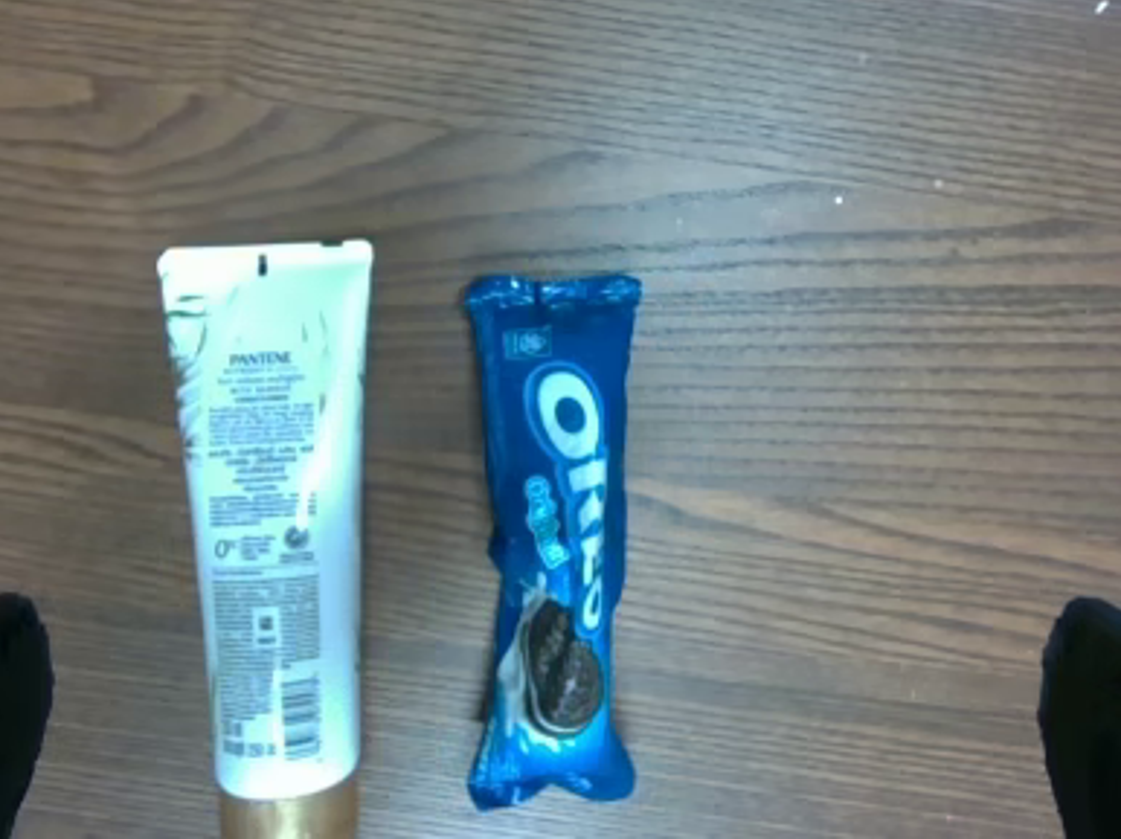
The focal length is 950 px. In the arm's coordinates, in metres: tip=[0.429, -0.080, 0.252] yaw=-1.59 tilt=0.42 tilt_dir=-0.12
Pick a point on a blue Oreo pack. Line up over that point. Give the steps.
Blue Oreo pack: at (550, 326)
Going straight down, the gripper lands at: (500, 394)
Gap right in the image ≈ 0.018 m
Gap up in the image ≈ 0.023 m
Image right, in the arm's axes = (cos(yaw), sin(yaw)) = (cos(-1.59), sin(-1.59)) = (-0.019, -1.000)
Image up, in the arm's axes = (-sin(yaw), cos(yaw)) = (1.000, -0.019)
Move = gap right * image right + gap up * image up = 0.018 * (-0.019, -1.000) + 0.023 * (1.000, -0.019) = (0.023, -0.018) m
New position = tip + move = (0.429, -0.080) + (0.023, -0.018) = (0.452, -0.098) m
Length of the move = sqrt(0.023^2 + (-0.018)^2) = 0.029 m
Lined up before moving (within 0.02 m)? 0.029 >= 0.02, so no
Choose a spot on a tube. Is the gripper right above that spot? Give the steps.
Tube: at (268, 303)
Going straight down, the gripper lands at: (500, 394)
Gap right in the image ≈ -0.083 m
Gap up in the image ≈ 0.030 m
Image right, in the arm's axes = (cos(yaw), sin(yaw)) = (cos(-1.59), sin(-1.59)) = (-0.019, -1.000)
Image up, in the arm's axes = (-sin(yaw), cos(yaw)) = (1.000, -0.019)
Move = gap right * image right + gap up * image up = -0.083 * (-0.019, -1.000) + 0.030 * (1.000, -0.019) = (0.032, 0.082) m
New position = tip + move = (0.429, -0.080) + (0.032, 0.082) = (0.461, 0.002) m
Length of the move = sqrt(0.032^2 + 0.082^2) = 0.088 m
Lined up (within 0.02 m)? 0.088 >= 0.02, so no
